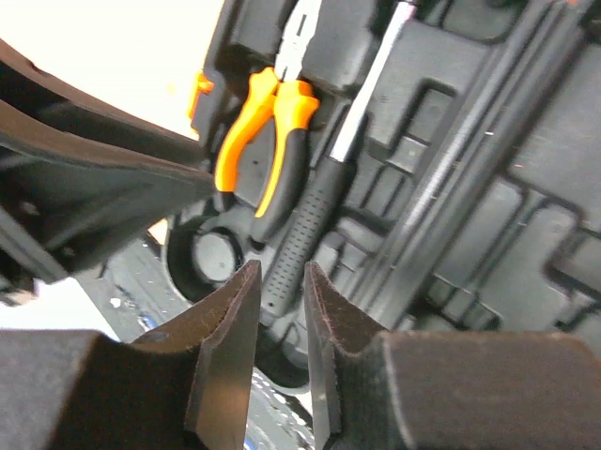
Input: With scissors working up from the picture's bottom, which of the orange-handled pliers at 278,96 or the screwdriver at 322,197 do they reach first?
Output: The screwdriver
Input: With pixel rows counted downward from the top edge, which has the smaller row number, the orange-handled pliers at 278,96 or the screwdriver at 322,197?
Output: The orange-handled pliers
